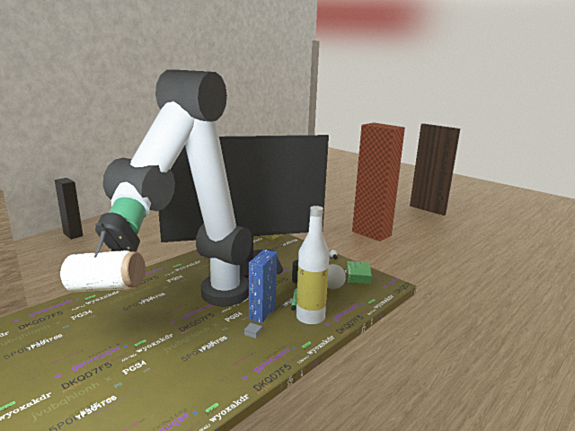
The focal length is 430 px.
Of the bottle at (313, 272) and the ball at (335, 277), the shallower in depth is the bottle.
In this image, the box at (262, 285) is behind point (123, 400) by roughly 8 inches.
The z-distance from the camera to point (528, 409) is 73 inches.
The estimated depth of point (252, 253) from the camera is 55 inches.
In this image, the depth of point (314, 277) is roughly 41 inches.
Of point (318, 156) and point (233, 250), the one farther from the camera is point (318, 156).
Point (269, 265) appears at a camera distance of 42 inches.
